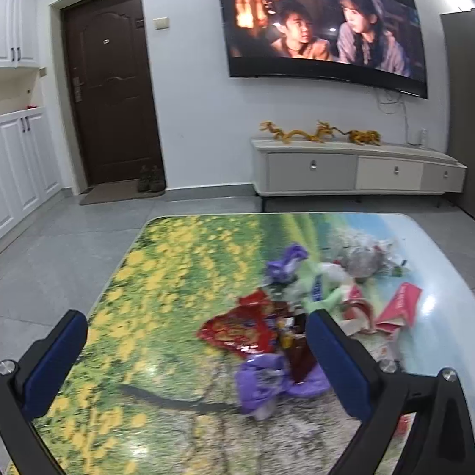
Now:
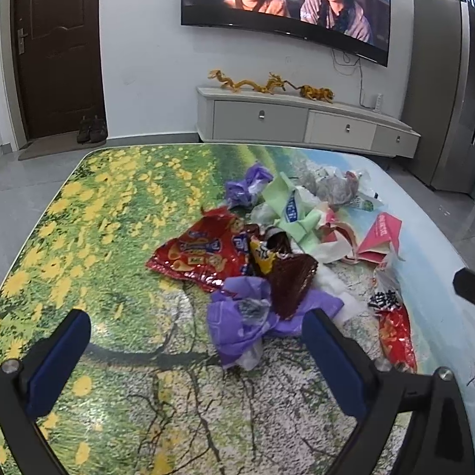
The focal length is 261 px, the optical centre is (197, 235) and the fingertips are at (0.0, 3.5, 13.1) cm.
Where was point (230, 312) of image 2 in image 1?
[250, 378]
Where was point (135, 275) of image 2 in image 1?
[186, 341]
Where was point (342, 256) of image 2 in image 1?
[359, 329]
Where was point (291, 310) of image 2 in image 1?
[302, 377]
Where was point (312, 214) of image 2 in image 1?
[335, 293]
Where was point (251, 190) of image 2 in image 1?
[288, 268]
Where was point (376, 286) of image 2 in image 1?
[385, 355]
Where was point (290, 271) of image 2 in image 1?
[303, 348]
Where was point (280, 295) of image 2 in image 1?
[294, 366]
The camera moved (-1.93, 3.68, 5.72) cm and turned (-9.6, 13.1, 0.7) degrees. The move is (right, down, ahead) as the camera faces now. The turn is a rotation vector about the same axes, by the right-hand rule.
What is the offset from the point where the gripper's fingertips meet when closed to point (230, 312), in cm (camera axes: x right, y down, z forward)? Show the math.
In image 1: (250, 378)
Lens distortion: too large to triangulate
Estimated depth ≈ 14.6 cm
Right of the camera ≈ 2.0 cm
Down from the camera ≈ 4.5 cm
Offset = (right, down, depth) − fingertips = (2.0, 4.5, 14.6) − (0.0, 3.5, 13.1) = (2.0, 1.0, 1.5) cm
Between the fingers? maybe
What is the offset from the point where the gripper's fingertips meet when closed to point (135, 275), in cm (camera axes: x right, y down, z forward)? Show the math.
In image 1: (186, 341)
Lens distortion: too large to triangulate
Estimated depth ≈ 22.3 cm
Right of the camera = (x − centre x) × depth ÷ focal length = (135 − 197) × 22.3 ÷ 261 = -5.3 cm
Down from the camera = (y − centre y) × depth ÷ focal length = (275 − 235) × 22.3 ÷ 261 = 3.4 cm
Offset = (right, down, depth) − fingertips = (-5.3, 3.4, 22.3) − (0.0, 3.5, 13.1) = (-5.3, -0.1, 9.2) cm
Between the fingers? no
